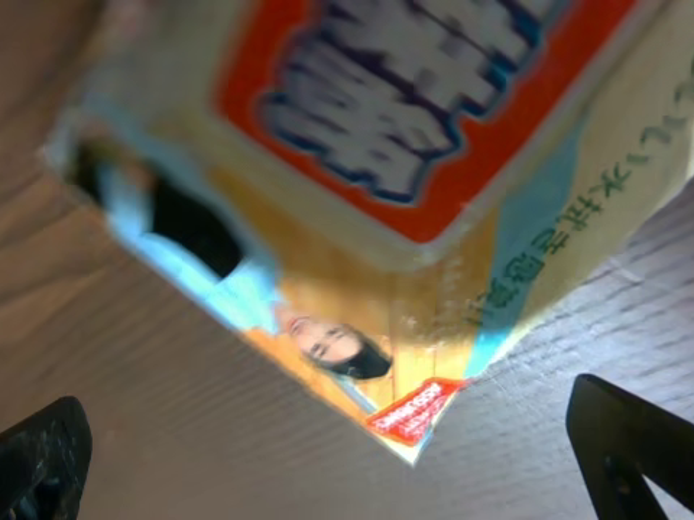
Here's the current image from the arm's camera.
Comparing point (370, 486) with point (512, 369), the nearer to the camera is point (512, 369).
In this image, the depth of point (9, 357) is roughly 17.9 cm.
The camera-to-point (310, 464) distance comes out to 17.0 cm.
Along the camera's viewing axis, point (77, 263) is 15.3 cm out.
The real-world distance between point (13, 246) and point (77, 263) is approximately 2.5 cm.
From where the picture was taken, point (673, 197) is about 10.9 cm away.
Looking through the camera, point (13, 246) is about 15.5 cm away.
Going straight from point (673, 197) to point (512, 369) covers 6.0 cm.
